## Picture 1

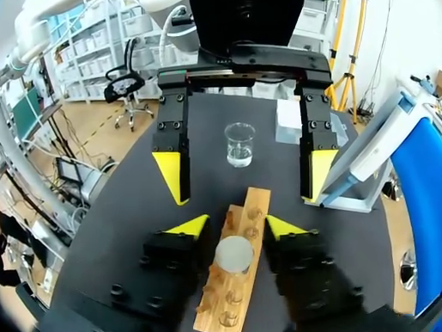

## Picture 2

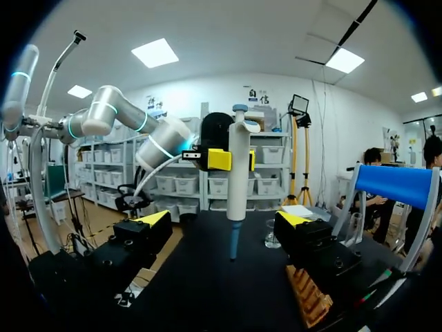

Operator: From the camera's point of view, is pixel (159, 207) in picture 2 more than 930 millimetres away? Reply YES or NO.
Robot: YES
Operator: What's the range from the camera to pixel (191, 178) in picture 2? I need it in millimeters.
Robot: 1932
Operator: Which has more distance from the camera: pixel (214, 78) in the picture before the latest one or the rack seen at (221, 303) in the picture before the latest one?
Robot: rack seen at (221, 303) in the picture before the latest one
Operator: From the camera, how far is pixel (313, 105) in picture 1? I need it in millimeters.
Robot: 112
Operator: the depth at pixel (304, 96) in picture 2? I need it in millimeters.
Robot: 2251
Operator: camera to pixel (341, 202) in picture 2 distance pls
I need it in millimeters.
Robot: 1716
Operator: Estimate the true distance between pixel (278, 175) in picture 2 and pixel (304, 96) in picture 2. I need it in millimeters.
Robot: 1587
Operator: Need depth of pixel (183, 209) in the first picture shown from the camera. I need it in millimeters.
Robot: 354
